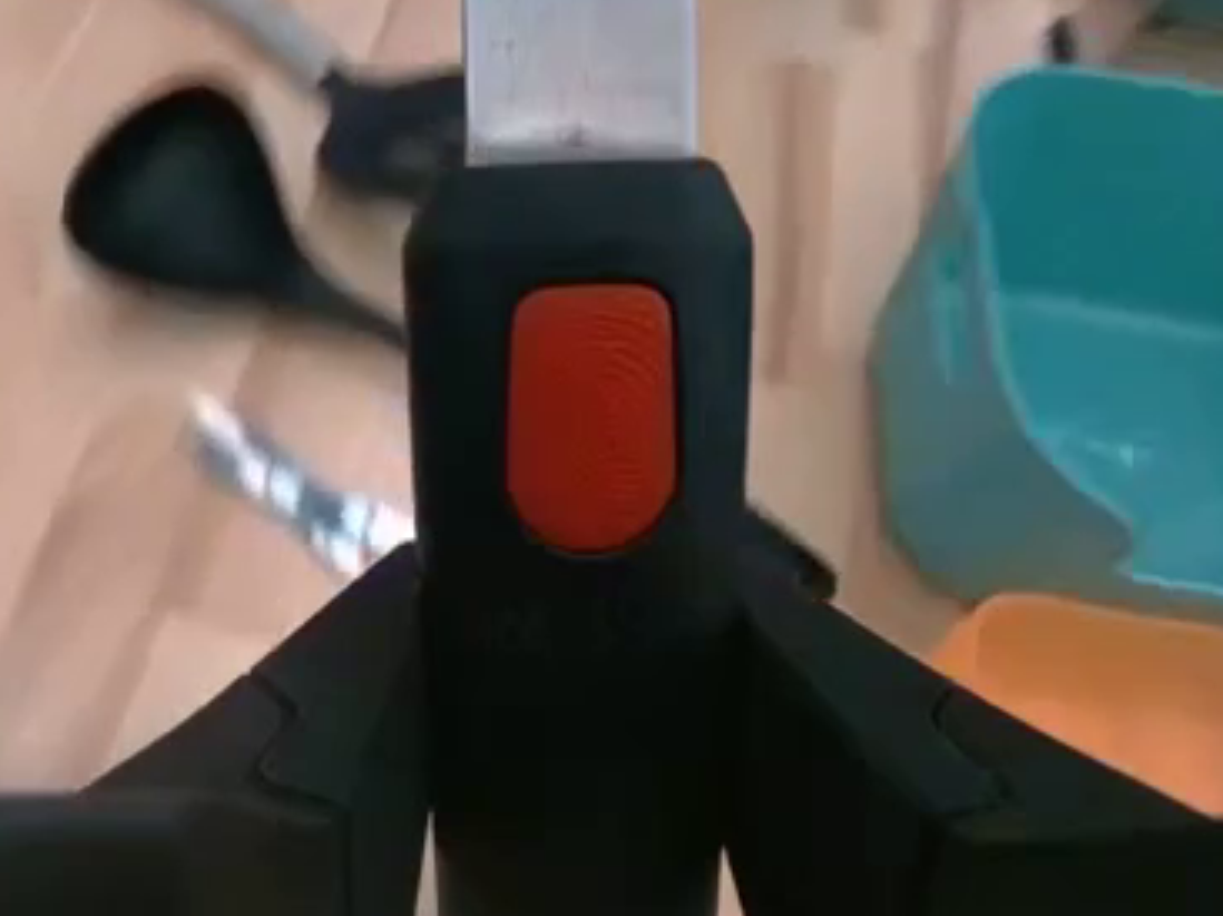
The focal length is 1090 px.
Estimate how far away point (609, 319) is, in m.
0.08
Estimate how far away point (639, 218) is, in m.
0.08
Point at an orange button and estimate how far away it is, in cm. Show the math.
Location: (589, 419)
Edges: (591, 282), (591, 553)
Size in the image = 553 - 282 = 271 px
Physical size ≈ 2.1 cm
Depth = focal length * physical size / size in the image = 1090 * 2.1 / 271 = 8.4 cm
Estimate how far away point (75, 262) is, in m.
0.46
